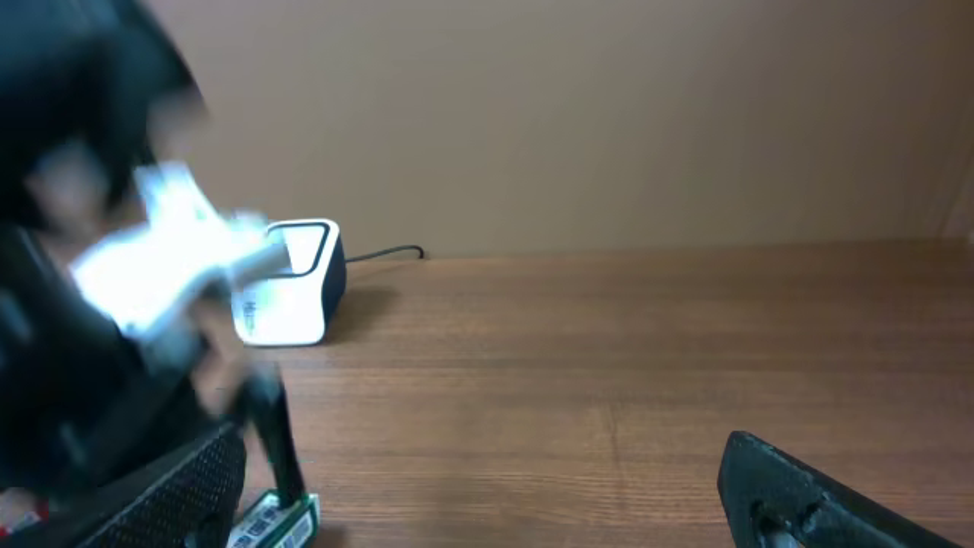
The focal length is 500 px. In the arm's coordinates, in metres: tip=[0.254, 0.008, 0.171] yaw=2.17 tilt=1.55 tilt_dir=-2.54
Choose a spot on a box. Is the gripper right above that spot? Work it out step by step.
Box: at (274, 522)
Spot straight below the gripper: below the picture
Gap right in the picture ≈ -0.119 m
Gap up in the picture ≈ 0.103 m
Picture right, in the arm's axes = (cos(yaw), sin(yaw)) = (cos(2.17), sin(2.17)) = (-0.564, 0.826)
Picture up, in the arm's axes = (-sin(yaw), cos(yaw)) = (-0.826, -0.564)
Move = gap right × picture right + gap up × picture up = -0.119 × (-0.564, 0.826) + 0.103 × (-0.826, -0.564) = (-0.018, -0.156) m
New position = tip + move = (0.254, 0.008) + (-0.018, -0.156) = (0.236, -0.148) m
Length of the move = √((-0.018)² + (-0.156)²) = 0.157 m
Lined up (within 0.02 m)? 0.157 ≥ 0.02, so no
